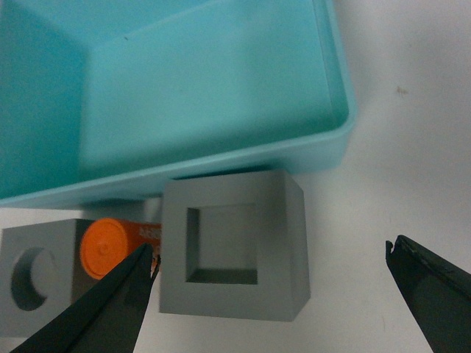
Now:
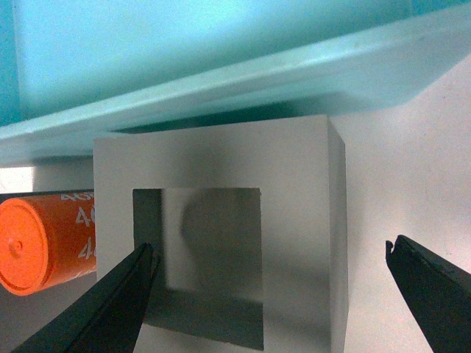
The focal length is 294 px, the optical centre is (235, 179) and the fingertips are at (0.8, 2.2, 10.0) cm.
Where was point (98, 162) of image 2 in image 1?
[168, 194]
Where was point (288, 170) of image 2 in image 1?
[266, 193]
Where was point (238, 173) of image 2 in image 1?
[242, 197]
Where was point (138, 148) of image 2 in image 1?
[190, 186]
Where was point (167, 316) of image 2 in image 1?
[201, 279]
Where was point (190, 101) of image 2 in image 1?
[223, 163]
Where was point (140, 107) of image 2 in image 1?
[199, 165]
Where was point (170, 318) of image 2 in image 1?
[203, 280]
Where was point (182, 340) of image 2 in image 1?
[212, 289]
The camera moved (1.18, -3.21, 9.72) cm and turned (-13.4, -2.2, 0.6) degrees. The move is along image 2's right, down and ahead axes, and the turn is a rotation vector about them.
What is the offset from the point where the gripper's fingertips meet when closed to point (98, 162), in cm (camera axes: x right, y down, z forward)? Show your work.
Match in image 1: (168, 194)
Lens distortion: small
Corrected for the turn = (168, 194) rotated by (13.4, 2.2, -0.6) degrees = (179, 125)
Shift in x = 179 − 98 = 81 px
Pixels from centre = 179 − 235 = -56 px
Depth = (focal length × move right − pixels from centre × move ahead) ÷ shift = (294 × 1.18 − (-56) × 9.72) ÷ 81 = (346.92 − (-544.32)) ÷ 81 = 891.24 ÷ 81 = 11.0 cm
Right of the camera = (x − centre x) × depth ÷ focal length = (98 − 235) × 11.0 ÷ 294 = -5.1 cm
Down from the camera = (y − centre y) × depth ÷ focal length = (162 − 179) × 11.0 ÷ 294 = -0.6 cm
Offset = (right, down, depth) − fingertips = (-5.1, -0.6, 11.0) − (0.8, 2.2, 10.0) = (-5.9, -2.8, 1.0) cm
If I closed now, would that point be between the fingertips? no
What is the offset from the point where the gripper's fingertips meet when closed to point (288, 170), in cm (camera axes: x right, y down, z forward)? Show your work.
Match in image 1: (266, 193)
Lens distortion: small
Corrected for the turn = (266, 193) rotated by (13.4, 2.2, -0.6) degrees = (278, 123)
Shift in y = 123 − 170 = -47 px
Pixels from centre = 123 − 179 = -56 px
Depth = (focal length × move down − pixels from centre × move ahead) ÷ shift = (294 × (-3.21) − (-56) × 9.72) ÷ (-47) = (-943.74 − (-544.32)) ÷ (-47) = -399.42 ÷ (-47) = 8.5 cm
Right of the camera = (x − centre x) × depth ÷ focal length = (288 − 235) × 8.5 ÷ 294 = 1.5 cm
Down from the camera = (y − centre y) × depth ÷ focal length = (170 − 179) × 8.5 ÷ 294 = -0.3 cm
Offset = (right, down, depth) − fingertips = (1.5, -0.3, 8.5) − (0.8, 2.2, 10.0) = (0.7, -2.5, -1.5) cm
If I closed now, would that point be between the fingertips? no
